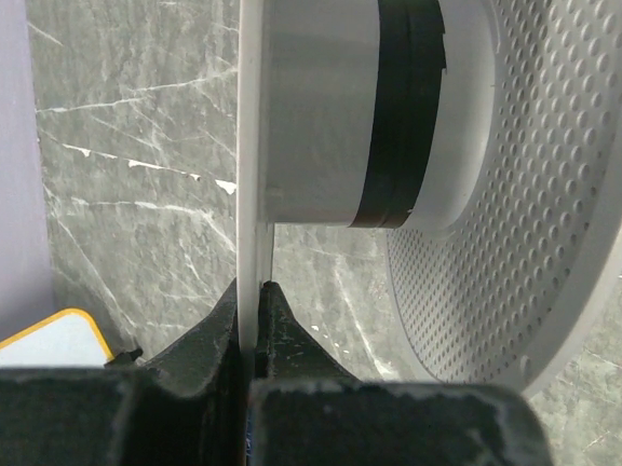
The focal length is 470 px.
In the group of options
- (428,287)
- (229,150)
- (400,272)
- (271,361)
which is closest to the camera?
(271,361)

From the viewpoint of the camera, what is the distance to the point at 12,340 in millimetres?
470

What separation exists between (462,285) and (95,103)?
0.425 metres

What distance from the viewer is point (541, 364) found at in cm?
11.1

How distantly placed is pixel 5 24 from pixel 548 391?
1.928 ft

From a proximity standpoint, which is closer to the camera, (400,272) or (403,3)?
(403,3)

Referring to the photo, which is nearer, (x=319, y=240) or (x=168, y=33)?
(x=319, y=240)

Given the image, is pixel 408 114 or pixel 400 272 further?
pixel 400 272

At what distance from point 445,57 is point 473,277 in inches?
2.53

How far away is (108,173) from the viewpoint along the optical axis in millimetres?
464

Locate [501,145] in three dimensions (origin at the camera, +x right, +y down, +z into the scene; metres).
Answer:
(0.052, -0.024, 0.132)

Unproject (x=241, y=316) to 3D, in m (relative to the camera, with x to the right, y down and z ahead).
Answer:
(-0.015, 0.018, 0.099)

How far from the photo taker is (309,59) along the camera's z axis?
5.02 inches

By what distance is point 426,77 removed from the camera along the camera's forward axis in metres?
0.135

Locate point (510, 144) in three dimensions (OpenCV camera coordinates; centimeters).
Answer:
(5.3, -2.4, 12.9)

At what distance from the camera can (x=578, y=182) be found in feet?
0.348

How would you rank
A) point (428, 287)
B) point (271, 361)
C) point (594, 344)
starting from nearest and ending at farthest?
point (271, 361)
point (428, 287)
point (594, 344)

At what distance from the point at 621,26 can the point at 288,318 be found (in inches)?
3.57

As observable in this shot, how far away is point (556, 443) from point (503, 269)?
0.770 ft

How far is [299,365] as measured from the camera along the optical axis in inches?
3.21

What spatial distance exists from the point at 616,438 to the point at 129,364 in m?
0.435

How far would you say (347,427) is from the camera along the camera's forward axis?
32 millimetres

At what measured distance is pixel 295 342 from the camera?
0.307 ft
